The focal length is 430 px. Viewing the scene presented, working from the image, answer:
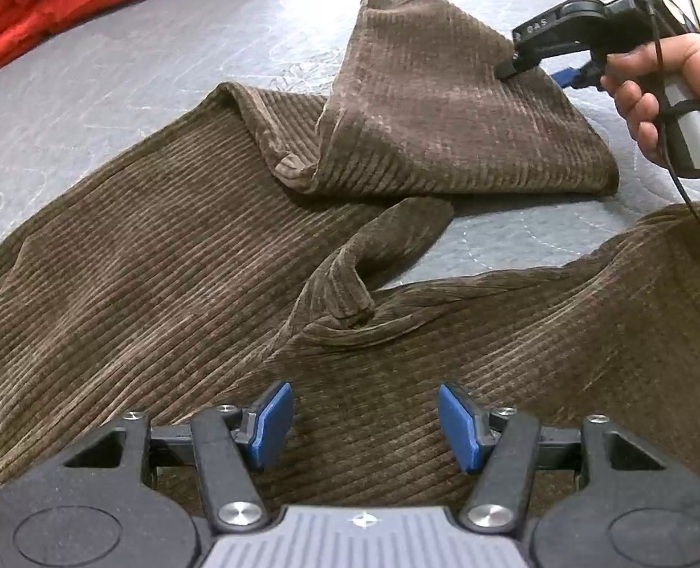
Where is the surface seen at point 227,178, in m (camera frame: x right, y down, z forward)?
(-0.084, -0.072, 0.276)

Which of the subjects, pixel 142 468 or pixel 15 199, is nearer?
pixel 142 468

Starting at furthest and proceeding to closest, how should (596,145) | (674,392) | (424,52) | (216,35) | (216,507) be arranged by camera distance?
(216,35), (424,52), (596,145), (674,392), (216,507)

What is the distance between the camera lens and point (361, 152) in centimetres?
25.8

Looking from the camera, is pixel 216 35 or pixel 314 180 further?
pixel 216 35

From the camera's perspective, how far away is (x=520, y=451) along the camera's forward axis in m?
0.078

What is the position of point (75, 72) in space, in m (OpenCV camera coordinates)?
(-0.355, -0.271, 0.411)

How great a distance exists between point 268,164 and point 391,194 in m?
0.088

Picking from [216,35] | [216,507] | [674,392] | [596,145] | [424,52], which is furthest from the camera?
[216,35]

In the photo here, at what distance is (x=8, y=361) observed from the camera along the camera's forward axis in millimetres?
206

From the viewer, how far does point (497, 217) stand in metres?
0.278

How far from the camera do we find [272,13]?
18.04 inches

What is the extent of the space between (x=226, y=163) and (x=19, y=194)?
227mm

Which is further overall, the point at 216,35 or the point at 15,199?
the point at 216,35

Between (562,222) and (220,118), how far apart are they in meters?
0.272

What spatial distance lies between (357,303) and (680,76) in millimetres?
275

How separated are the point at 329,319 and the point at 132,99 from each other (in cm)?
33.4

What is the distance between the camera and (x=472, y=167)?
0.266 metres

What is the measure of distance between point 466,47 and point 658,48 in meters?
0.189

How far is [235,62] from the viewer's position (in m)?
0.393

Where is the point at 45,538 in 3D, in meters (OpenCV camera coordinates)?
(-0.048, 0.039, 0.044)

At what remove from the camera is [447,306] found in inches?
8.86

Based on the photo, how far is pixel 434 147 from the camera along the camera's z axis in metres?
0.273
